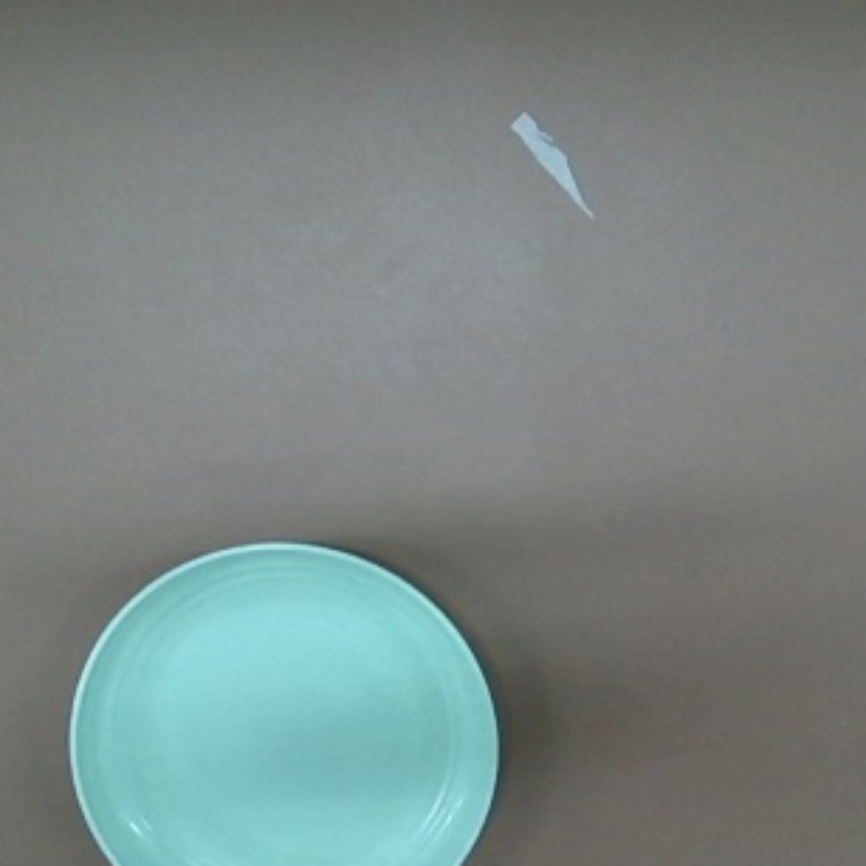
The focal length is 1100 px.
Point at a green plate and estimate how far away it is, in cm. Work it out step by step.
Pixel: (280, 717)
Endpoints: (71, 746), (497, 746)
Size in pixels = 497 - 71 = 426 px
Real size ≈ 19.7 cm
Distance = focal length · real size / size in pixels = 1100 · 19.7 / 426 = 50.9 cm
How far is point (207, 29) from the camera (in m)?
0.469
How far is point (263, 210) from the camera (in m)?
0.484
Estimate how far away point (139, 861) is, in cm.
51.8
